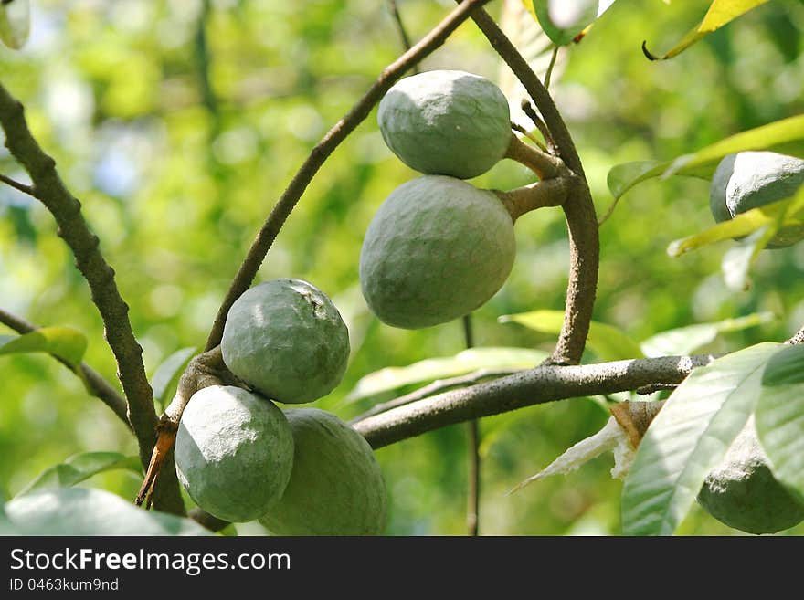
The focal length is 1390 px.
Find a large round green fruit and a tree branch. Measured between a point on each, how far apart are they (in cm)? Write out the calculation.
Large round green fruit: at (435, 252), depth ≈ 55.9 cm
Tree branch: at (523, 393), depth ≈ 60.9 cm
Offset in the image plane ≈ 7.2 cm
Depth offset = 60.9 - 55.9 = 5.0 cm
Total distance = sqrt(offset in the image plane^2 + depth offset^2) = sqrt(7.2^2 + 5.0^2) = 8.8 cm
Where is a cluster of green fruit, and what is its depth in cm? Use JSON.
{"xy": [272, 437], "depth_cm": 54.5}
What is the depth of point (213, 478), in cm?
53.8
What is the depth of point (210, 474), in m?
0.54
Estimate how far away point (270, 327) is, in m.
0.55
